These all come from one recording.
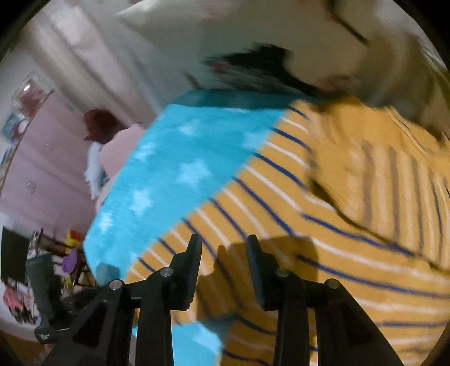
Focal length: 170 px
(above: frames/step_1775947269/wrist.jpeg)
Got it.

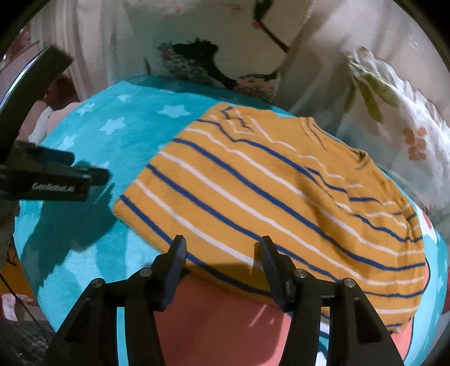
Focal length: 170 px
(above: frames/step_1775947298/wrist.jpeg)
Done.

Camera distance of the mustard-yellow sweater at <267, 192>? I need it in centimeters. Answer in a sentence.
The camera sees the mustard-yellow sweater at <267, 192> at a depth of 15.7 cm.
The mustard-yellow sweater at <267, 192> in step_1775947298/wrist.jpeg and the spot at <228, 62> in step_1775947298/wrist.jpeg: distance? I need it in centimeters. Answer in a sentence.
Measured in 3D, the distance from the mustard-yellow sweater at <267, 192> in step_1775947298/wrist.jpeg to the spot at <228, 62> in step_1775947298/wrist.jpeg is 24.6 cm.
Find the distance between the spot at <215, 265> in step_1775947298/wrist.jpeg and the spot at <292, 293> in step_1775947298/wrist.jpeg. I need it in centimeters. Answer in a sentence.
The spot at <215, 265> in step_1775947298/wrist.jpeg and the spot at <292, 293> in step_1775947298/wrist.jpeg are 7.7 cm apart.
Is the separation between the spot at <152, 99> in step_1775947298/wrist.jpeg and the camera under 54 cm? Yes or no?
Yes.
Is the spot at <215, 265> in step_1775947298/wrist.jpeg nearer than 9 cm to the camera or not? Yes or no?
No.
